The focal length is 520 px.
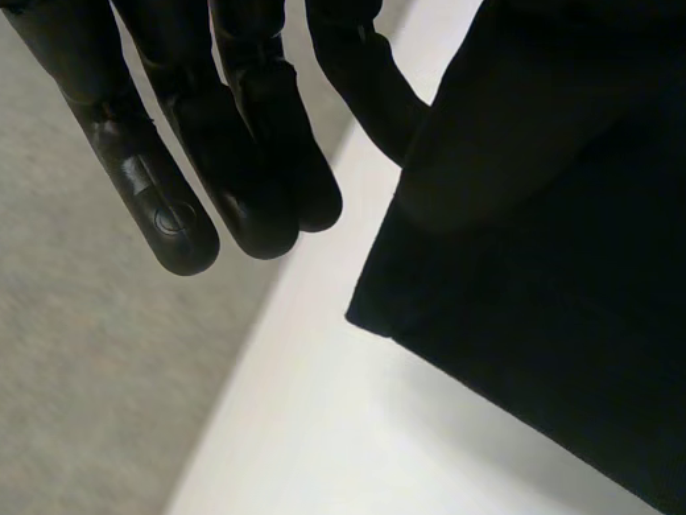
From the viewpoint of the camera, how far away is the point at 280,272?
0.681 metres

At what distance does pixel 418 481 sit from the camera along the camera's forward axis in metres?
0.320

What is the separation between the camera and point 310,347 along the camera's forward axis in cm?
51.7

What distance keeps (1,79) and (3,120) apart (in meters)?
0.043

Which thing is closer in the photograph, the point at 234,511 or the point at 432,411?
the point at 432,411

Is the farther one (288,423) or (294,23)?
(294,23)

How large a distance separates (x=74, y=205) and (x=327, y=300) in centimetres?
30.8

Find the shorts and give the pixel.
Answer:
(583, 274)

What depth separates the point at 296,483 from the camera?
427mm

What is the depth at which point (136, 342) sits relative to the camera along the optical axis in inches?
24.04

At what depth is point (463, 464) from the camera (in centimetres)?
29.8

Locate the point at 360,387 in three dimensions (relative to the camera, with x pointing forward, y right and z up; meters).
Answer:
(0.414, 0.014, -0.104)

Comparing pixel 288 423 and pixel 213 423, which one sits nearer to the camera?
pixel 288 423

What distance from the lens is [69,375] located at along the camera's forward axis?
58.0 centimetres

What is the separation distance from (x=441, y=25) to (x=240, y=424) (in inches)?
20.12

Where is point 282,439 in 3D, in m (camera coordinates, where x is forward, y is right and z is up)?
(0.480, -0.056, -0.170)

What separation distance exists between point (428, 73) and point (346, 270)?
23.7 centimetres

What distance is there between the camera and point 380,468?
13.90 inches
